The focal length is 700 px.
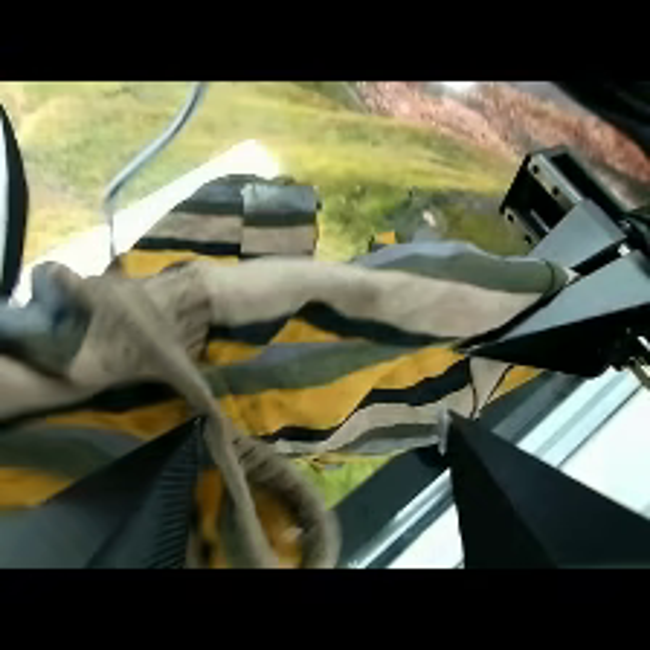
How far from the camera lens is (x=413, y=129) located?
68.5 cm

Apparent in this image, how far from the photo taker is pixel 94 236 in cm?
59.2

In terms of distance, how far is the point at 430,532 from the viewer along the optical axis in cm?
59.2

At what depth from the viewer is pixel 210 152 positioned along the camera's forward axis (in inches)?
24.93

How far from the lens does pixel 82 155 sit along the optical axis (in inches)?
23.88

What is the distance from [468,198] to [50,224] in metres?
0.386

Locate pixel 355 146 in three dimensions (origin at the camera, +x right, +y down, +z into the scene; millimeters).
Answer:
(50, -182, 667)

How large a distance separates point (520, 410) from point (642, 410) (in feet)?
0.412

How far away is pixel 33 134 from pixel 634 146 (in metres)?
0.595

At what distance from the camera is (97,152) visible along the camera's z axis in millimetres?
610

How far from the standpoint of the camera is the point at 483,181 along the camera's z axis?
27.00 inches

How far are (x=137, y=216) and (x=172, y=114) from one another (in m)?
0.105

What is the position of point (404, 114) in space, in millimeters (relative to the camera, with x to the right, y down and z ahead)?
(100, -219, 687)

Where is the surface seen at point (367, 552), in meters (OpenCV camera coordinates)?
(0.053, 0.179, 0.576)

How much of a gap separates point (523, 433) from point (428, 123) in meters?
0.315

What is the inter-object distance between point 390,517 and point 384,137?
357mm

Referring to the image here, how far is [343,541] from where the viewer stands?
57.4 centimetres

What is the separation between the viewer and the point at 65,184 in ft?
1.960
